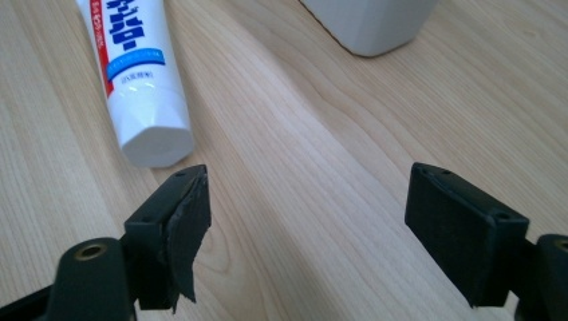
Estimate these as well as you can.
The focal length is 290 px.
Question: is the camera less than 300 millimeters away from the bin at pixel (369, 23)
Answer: Yes

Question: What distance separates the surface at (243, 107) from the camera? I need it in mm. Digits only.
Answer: 191

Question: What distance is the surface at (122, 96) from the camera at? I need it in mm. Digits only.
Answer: 147

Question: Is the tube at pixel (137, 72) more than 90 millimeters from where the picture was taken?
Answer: Yes

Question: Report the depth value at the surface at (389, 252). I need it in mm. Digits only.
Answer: 158

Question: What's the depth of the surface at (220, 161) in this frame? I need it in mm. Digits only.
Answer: 174

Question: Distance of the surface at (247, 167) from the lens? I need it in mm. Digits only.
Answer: 173

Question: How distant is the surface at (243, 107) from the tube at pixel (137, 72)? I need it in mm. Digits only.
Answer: 65

